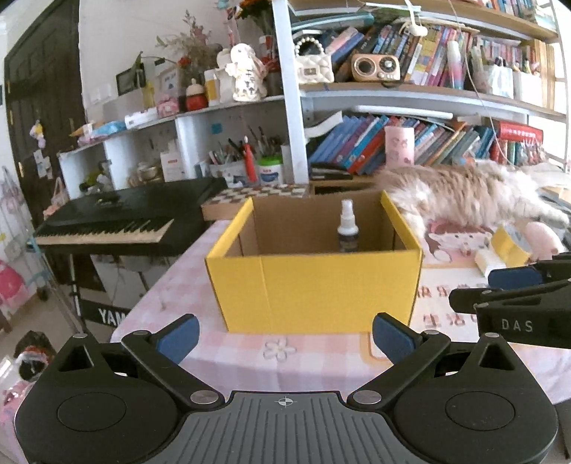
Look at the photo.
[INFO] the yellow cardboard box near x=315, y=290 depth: 0.29 m
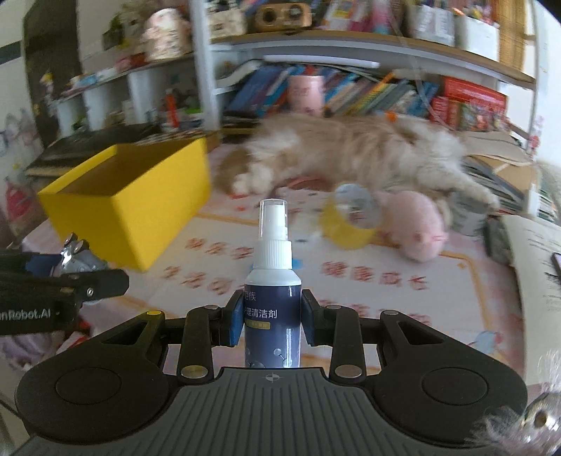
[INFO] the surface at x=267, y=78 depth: 0.67 m
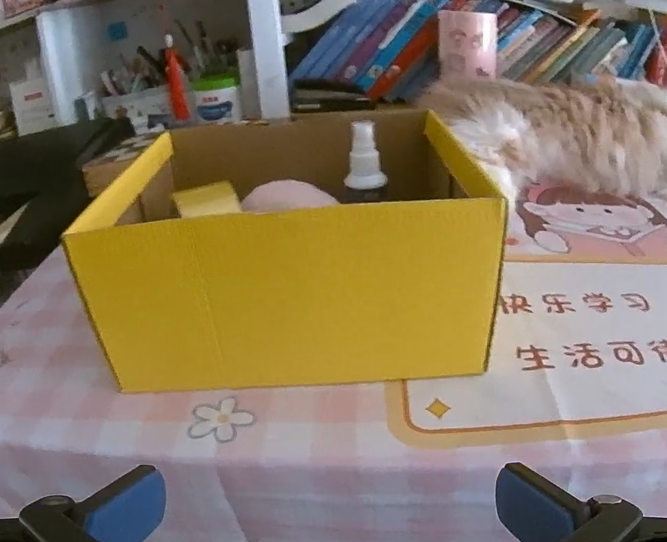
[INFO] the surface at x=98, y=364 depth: 0.33 m
